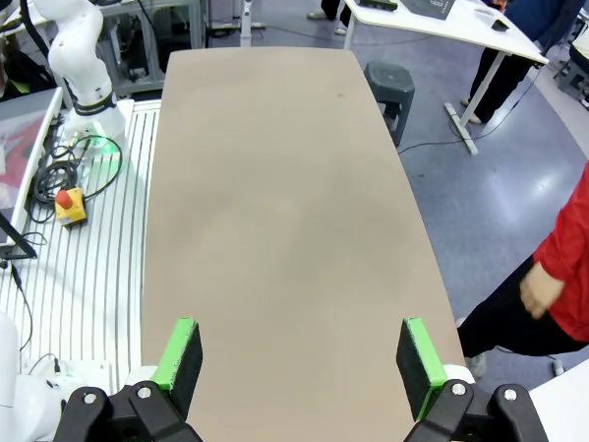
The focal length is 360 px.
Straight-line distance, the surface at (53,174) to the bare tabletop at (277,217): 695 millimetres.
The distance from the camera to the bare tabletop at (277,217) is 736 millimetres.
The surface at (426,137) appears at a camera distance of 2254 millimetres.
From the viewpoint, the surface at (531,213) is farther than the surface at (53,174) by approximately 1162 millimetres.
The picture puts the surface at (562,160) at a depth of 2402 millimetres.
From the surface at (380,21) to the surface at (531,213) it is 1635 millimetres.
